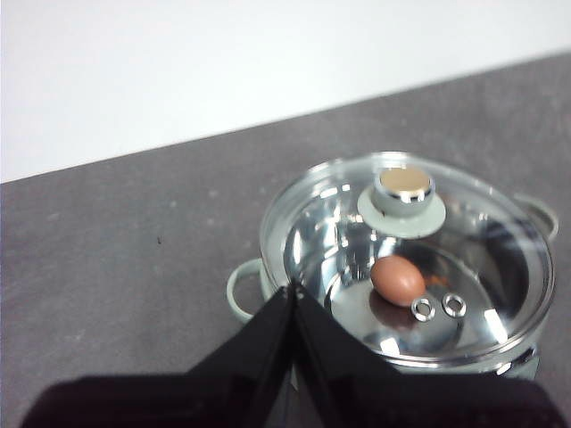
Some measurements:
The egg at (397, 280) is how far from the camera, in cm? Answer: 39.0
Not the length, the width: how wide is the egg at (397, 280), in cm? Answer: 5.1
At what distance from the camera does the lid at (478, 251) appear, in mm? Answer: 390
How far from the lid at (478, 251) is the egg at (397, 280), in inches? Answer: 3.2
